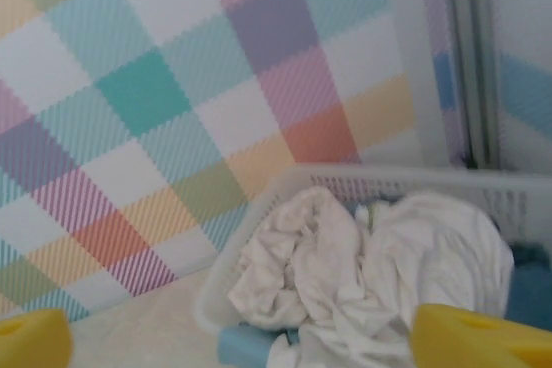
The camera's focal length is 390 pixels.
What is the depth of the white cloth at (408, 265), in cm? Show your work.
Physical size ≈ 20.7 cm
Edges: (295, 326), (491, 222)
Apparent size = √((491 − 295)² + (326 − 222)²) = 222 px
Depth = focal length × physical size / apparent size = 390 × 20.7 / 222 = 36.4 cm
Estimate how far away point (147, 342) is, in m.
0.572
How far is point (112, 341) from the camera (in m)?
0.602
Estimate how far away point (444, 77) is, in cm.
51.8
